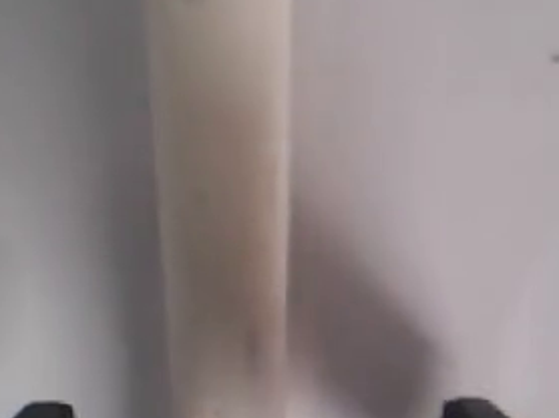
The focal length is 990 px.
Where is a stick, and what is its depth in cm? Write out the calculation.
Position in the image: (224, 159)
Edge pixels: (161, 239), (288, 239)
Span in pixels = 288 − 161 = 127 px
True span ≈ 1.5 cm
Depth = focal length × true span / span in pixels = 990 × 1.5 / 127 = 11.7 cm
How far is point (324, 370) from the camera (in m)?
0.127
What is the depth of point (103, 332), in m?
0.132
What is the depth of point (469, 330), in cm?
11.9
